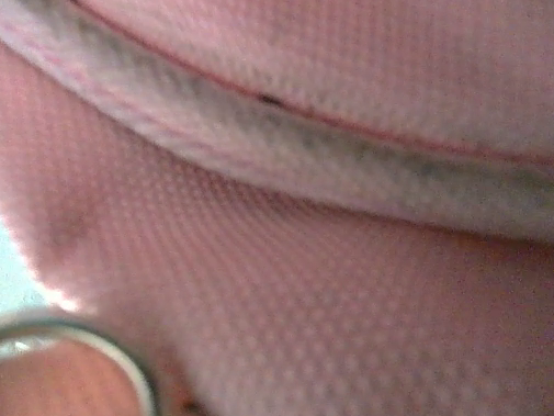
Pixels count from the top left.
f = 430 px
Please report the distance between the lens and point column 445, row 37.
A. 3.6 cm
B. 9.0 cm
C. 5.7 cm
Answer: B
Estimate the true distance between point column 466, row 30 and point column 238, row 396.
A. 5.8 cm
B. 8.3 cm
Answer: B
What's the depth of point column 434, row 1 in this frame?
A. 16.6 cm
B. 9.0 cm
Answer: B
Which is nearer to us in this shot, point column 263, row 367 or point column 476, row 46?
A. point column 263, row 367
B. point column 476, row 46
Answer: A
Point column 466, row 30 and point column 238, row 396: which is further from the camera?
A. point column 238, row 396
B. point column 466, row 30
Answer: B
